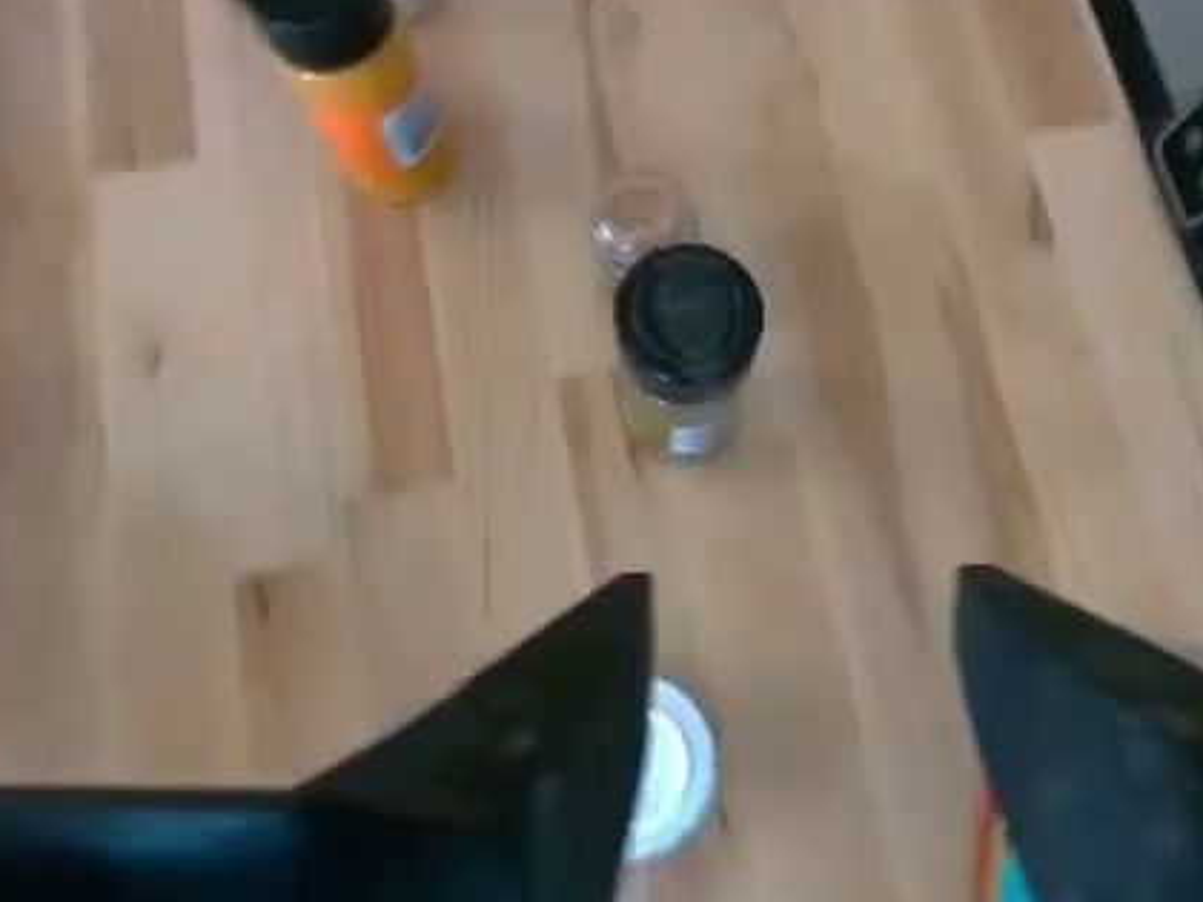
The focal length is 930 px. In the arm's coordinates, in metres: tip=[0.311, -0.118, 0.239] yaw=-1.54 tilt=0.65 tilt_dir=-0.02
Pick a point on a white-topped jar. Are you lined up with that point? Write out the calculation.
White-topped jar: pixel (680, 751)
Spot straight below the gripper: (717, 688)
Gap right in the picture ≈ -0.014 m
Gap up in the picture ≈ -0.022 m
Picture right, in the arm's axes = (cos(yaw), sin(yaw)) = (cos(-1.54), sin(-1.54)) = (0.031, -1.000)
Picture up, in the arm's axes = (-sin(yaw), cos(yaw)) = (1.000, 0.031)
Move = gap right × picture right + gap up × picture up = -0.014 × (0.031, -1.000) + (-0.022) × (1.000, 0.031) = (-0.022, 0.013) m
New position = tip + move = (0.311, -0.118) + (-0.022, 0.013) = (0.289, -0.105) m
Length of the move = √((-0.022)² + 0.013²) = 0.026 m
Lined up (within 0.02 m)? 0.026 ≥ 0.02, so no
